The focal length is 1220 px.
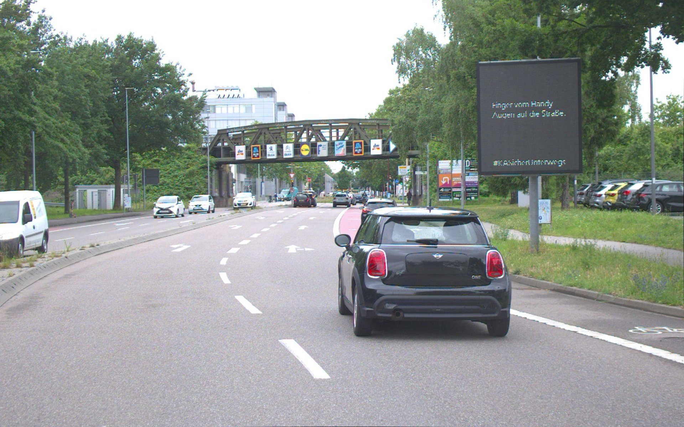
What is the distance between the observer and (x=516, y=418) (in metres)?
8.49

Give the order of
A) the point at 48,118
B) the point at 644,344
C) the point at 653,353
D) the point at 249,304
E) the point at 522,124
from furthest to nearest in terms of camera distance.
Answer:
1. the point at 48,118
2. the point at 522,124
3. the point at 249,304
4. the point at 644,344
5. the point at 653,353

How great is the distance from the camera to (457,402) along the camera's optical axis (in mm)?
9061

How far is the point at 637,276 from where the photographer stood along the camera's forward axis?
20963 mm

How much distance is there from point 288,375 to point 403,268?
2.34 m

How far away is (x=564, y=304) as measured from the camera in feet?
59.4

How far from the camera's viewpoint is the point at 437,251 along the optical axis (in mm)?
12348

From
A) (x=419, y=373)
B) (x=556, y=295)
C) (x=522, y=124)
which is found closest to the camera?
(x=419, y=373)

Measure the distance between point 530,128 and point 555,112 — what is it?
68 centimetres

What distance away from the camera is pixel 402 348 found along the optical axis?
1247 centimetres

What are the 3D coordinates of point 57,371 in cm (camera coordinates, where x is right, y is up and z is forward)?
(-248, -142, 1074)

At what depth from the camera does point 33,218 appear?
31500mm

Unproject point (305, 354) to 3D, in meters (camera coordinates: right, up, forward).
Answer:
(-0.34, -1.42, 11.96)

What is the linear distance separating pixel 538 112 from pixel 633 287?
36.4 ft

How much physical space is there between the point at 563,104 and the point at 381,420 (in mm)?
21251

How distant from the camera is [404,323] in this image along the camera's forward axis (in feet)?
40.1

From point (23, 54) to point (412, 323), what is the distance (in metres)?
61.1

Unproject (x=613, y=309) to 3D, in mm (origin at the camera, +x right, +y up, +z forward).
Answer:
(3898, -1418, 17374)

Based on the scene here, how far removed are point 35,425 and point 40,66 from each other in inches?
2460

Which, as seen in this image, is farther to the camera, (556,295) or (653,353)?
(556,295)

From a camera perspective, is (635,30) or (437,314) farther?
(635,30)

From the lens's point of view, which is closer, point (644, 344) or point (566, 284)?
point (644, 344)

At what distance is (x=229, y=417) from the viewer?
8.44 metres
